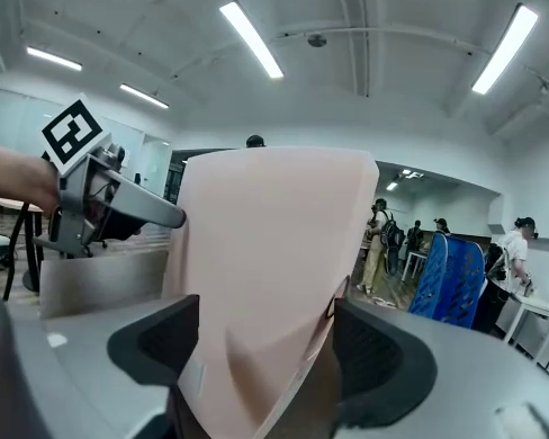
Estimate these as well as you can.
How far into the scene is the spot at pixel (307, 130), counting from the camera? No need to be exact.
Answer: 293cm
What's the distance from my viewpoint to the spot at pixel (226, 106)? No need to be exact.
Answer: 369cm
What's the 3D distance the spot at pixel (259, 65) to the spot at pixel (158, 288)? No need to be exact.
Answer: 374cm
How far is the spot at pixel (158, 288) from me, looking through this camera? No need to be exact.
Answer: 39cm
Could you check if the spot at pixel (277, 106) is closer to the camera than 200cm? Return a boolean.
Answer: False
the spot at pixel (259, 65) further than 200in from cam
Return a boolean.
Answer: False
